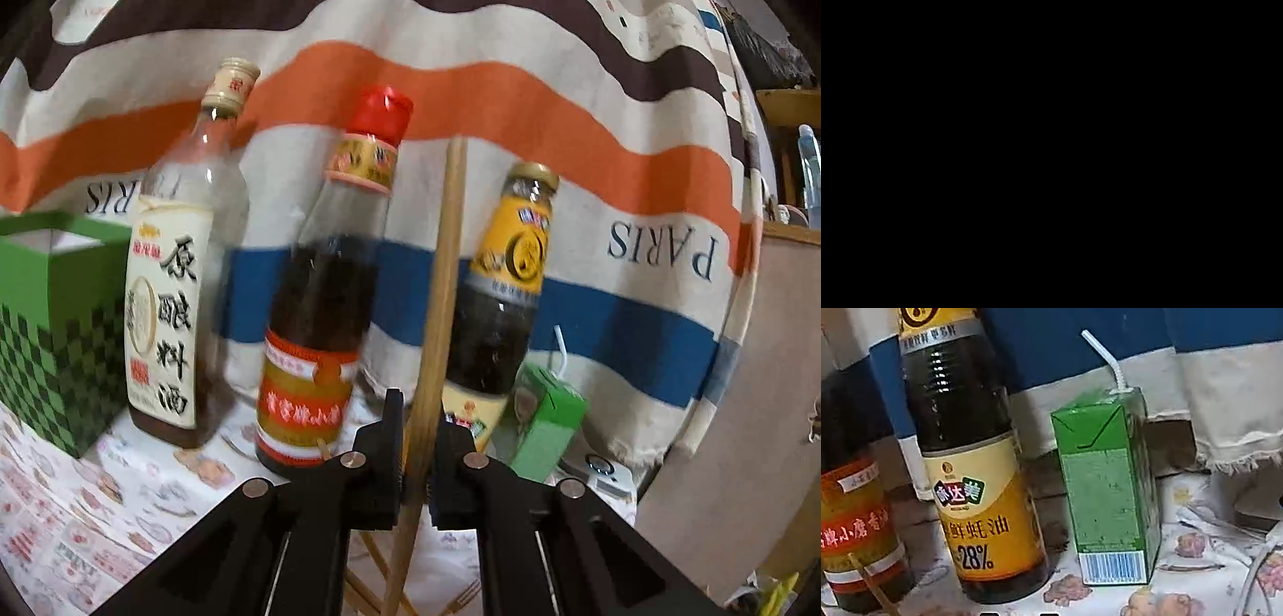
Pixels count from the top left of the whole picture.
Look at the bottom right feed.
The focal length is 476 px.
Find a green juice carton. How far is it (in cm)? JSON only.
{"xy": [1108, 486], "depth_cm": 25.7}
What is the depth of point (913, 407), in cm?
26.8
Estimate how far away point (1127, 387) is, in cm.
29.0
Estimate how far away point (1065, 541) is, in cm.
35.5
